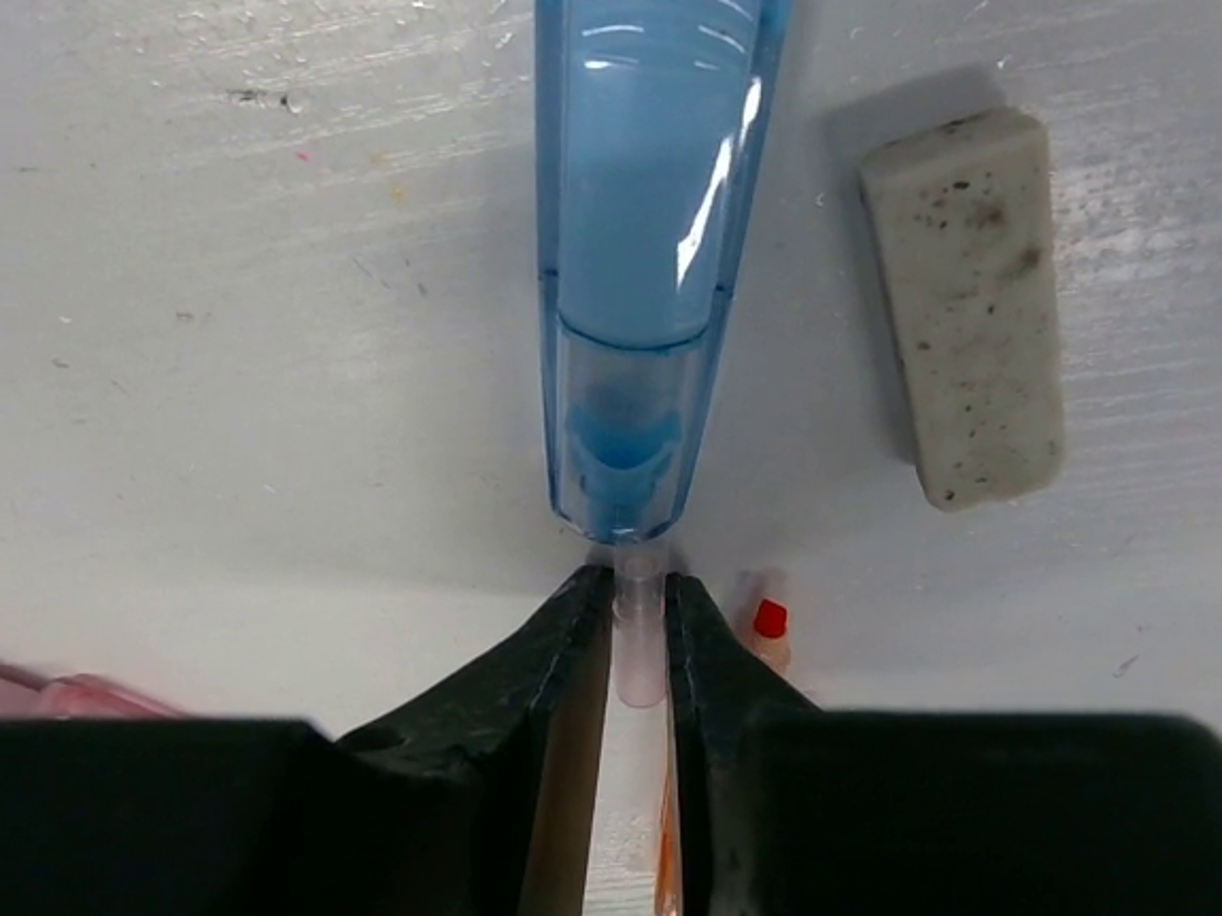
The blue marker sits 101 millimeters from the camera.
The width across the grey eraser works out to 21 millimeters.
